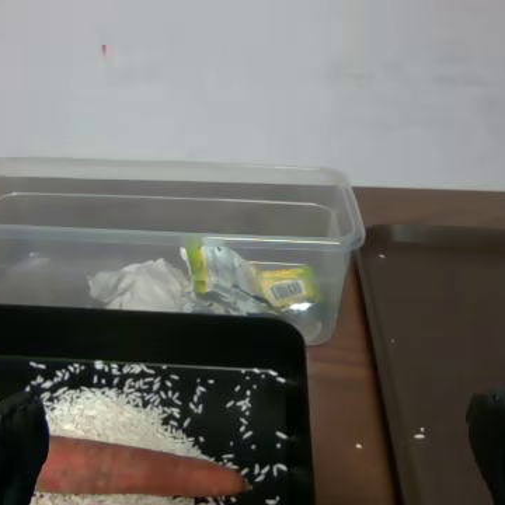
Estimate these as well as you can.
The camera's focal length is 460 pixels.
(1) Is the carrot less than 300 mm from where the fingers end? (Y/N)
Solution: Y
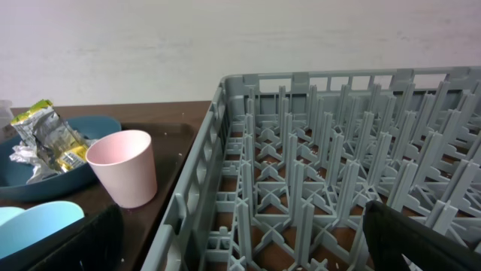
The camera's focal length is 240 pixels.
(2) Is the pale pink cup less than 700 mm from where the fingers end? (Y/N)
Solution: Y
